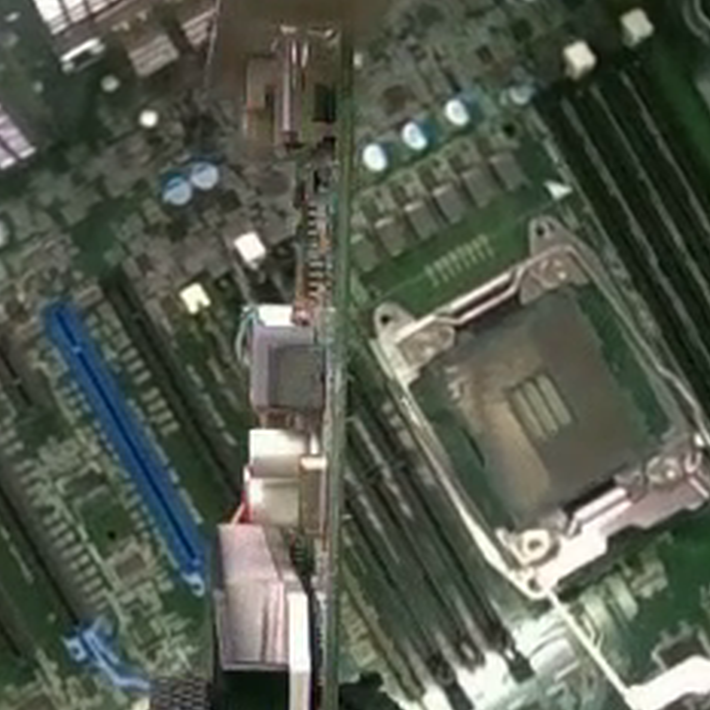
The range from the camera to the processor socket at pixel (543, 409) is 37.1 cm.
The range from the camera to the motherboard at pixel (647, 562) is 37.1 cm.
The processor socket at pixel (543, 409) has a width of 7.6 cm.
